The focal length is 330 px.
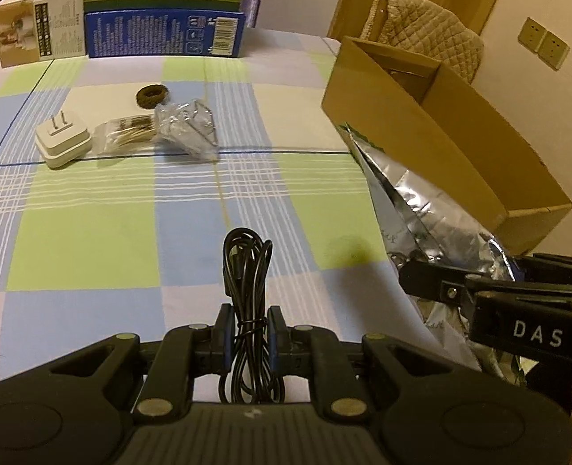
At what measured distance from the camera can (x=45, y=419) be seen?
0.044 m

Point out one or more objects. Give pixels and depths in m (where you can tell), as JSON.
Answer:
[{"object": "coiled black cable", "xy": [246, 271]}, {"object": "dark ring", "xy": [152, 96]}, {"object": "clear plastic wrapper", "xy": [188, 129]}, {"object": "white plug adapter", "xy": [62, 142], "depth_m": 0.295}]

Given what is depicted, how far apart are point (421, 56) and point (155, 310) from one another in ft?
1.730

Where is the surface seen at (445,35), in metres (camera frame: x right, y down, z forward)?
(0.461, -0.542, 0.730)

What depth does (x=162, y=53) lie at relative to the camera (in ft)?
1.628

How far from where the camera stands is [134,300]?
0.812 feet

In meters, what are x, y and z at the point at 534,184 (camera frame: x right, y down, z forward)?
(0.354, -0.065, 0.368)

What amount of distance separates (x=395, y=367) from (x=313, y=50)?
73.1 cm

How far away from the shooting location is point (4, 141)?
0.304 m

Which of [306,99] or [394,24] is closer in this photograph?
[306,99]

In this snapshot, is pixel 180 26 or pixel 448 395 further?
pixel 180 26

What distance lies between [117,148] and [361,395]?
0.368 metres

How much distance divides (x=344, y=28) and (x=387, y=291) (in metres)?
0.711

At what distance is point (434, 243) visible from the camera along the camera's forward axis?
16.4cm

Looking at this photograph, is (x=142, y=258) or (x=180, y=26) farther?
(x=180, y=26)

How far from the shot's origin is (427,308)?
0.553ft

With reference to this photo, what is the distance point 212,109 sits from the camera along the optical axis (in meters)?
0.431

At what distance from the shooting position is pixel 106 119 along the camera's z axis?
14.59 inches
